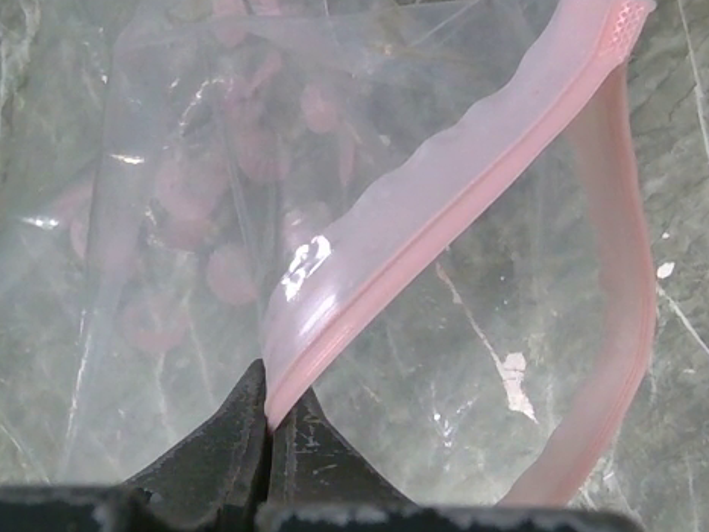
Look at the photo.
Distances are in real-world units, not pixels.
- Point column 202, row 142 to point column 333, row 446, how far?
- 28 centimetres
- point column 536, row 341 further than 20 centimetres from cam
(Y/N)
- Y
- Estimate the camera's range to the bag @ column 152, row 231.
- 36 centimetres
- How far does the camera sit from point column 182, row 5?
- 34 centimetres
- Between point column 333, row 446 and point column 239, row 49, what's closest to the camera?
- point column 333, row 446
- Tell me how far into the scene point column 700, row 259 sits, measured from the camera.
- 30 centimetres
